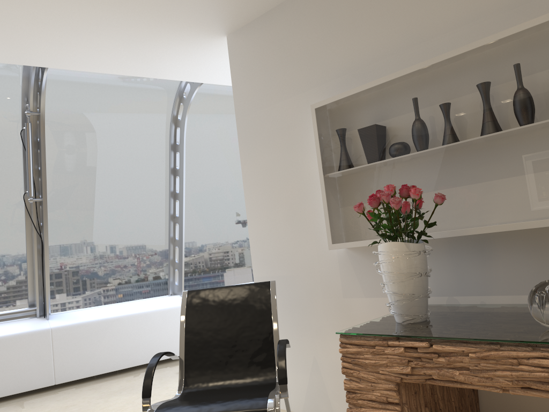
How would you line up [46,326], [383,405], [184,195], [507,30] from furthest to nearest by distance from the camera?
[184,195]
[46,326]
[507,30]
[383,405]

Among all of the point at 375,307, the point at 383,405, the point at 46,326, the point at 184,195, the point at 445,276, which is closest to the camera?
the point at 383,405

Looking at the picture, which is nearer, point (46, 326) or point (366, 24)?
point (366, 24)

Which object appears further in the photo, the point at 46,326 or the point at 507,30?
the point at 46,326

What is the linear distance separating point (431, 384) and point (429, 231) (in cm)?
76

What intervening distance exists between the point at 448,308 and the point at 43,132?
4.19 m

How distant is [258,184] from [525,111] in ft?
6.38

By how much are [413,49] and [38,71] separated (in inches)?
146

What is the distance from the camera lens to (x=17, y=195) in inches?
198

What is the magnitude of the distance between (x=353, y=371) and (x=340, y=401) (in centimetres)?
116

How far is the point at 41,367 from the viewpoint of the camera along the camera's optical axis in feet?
15.8

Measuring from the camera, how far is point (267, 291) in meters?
3.08

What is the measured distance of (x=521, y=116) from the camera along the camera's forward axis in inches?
85.0

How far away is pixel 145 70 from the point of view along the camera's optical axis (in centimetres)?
430

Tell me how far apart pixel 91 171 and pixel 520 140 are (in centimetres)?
456

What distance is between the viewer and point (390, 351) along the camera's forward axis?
1.96 metres

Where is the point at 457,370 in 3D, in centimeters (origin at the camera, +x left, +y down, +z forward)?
(-68, 61, 177)

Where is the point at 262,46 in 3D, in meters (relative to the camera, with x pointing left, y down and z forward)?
(0.09, -1.19, 3.55)

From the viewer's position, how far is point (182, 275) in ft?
19.3

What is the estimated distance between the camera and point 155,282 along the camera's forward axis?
6018 millimetres

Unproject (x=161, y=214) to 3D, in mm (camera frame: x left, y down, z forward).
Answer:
(1414, 104, 5931)

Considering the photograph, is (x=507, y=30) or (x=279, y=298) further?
(x=279, y=298)

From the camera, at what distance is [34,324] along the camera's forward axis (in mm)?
4944
